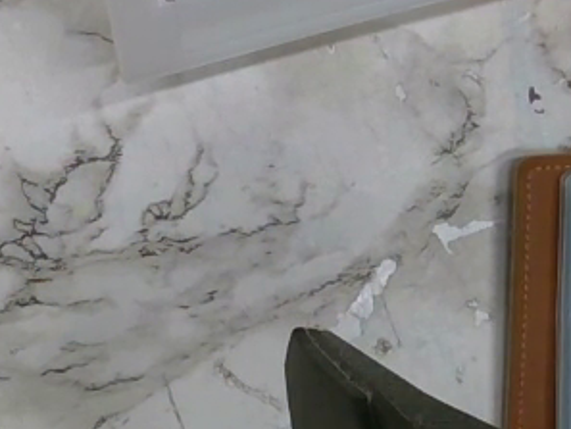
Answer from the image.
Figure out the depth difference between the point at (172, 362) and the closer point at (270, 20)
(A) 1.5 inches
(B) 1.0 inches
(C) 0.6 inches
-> A
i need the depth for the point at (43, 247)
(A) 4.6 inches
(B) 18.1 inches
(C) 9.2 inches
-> C
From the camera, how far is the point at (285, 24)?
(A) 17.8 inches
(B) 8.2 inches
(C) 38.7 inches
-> B
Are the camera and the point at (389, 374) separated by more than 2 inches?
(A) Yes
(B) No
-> A
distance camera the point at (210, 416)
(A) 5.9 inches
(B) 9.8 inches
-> B
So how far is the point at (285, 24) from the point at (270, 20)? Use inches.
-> 0.2 inches
